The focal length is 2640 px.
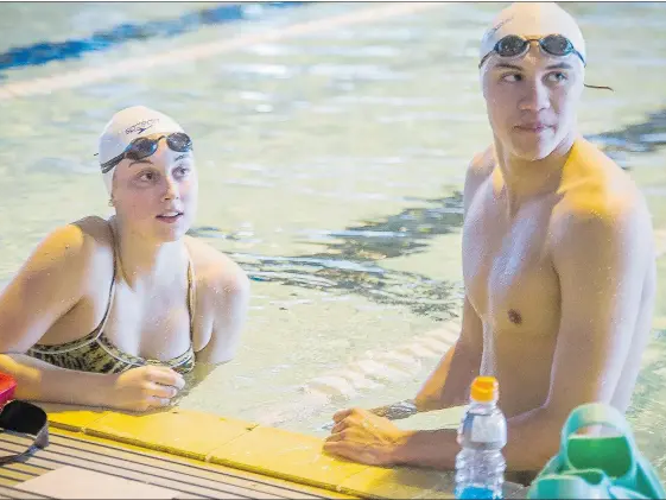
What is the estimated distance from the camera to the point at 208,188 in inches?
614

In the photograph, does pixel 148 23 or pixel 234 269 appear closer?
pixel 234 269

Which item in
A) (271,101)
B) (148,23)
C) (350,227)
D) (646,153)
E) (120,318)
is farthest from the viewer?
(148,23)

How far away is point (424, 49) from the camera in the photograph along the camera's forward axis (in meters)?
23.9

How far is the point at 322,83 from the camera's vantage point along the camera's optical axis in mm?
21344

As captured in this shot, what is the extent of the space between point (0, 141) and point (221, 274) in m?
9.20

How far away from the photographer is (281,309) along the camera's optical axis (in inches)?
451

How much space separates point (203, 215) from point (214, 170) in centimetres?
195

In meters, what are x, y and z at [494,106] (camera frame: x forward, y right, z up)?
(6.73, 0.41, 0.37)

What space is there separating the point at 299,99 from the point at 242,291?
11566mm

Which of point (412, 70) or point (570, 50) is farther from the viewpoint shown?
point (412, 70)

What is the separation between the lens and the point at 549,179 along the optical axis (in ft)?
22.1

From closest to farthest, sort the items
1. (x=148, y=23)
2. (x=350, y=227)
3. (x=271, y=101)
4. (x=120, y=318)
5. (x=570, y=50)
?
(x=570, y=50) → (x=120, y=318) → (x=350, y=227) → (x=271, y=101) → (x=148, y=23)

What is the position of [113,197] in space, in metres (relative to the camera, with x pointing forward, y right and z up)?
(8.25, -0.69, 0.16)

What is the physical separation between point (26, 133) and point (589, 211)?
482 inches

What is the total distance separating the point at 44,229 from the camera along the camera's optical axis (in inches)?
550

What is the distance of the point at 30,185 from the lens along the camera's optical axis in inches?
615

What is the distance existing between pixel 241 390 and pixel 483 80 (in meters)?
2.89

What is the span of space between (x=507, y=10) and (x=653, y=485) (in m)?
1.75

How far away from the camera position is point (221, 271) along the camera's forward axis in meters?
8.79

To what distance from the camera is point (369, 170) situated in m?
16.5

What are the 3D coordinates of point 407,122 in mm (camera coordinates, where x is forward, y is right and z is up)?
(18928, 535, 909)

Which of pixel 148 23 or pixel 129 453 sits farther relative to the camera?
pixel 148 23
